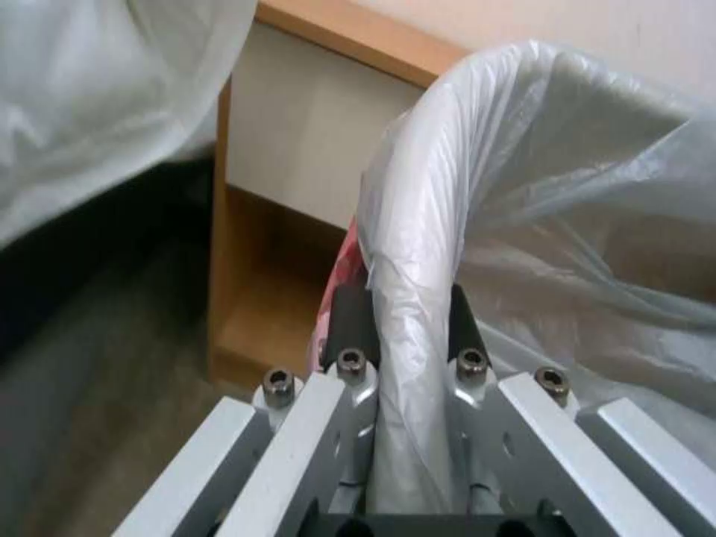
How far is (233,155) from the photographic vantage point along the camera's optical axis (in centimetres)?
44.5

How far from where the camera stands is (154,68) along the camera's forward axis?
0.872 ft

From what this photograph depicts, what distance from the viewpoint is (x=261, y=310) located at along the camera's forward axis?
0.658m

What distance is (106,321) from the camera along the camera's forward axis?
59.2 cm

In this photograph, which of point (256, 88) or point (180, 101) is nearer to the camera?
point (180, 101)

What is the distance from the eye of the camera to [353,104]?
1.306ft

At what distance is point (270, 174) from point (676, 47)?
0.708 metres

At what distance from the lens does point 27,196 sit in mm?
222

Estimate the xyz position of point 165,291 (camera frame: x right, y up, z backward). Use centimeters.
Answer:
(-36.8, -3.9, -69.3)

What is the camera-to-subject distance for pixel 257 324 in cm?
63.5

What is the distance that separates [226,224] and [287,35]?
0.210m

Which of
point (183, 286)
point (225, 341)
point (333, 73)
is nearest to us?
point (333, 73)

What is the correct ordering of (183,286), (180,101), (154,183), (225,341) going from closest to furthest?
(180,101)
(154,183)
(225,341)
(183,286)

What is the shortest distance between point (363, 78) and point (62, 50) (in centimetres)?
25.7

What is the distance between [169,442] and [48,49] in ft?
1.443

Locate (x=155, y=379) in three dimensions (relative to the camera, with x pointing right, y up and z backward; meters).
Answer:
(-0.320, -0.136, -0.573)

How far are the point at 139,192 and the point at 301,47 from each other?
243 mm

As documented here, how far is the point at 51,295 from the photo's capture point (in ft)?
1.147

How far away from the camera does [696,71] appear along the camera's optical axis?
0.634 meters

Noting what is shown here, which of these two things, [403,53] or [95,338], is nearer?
[403,53]

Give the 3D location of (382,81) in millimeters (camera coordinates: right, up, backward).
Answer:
(26, 145, -384)

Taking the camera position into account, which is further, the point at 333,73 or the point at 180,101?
the point at 333,73

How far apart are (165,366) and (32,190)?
0.417 meters
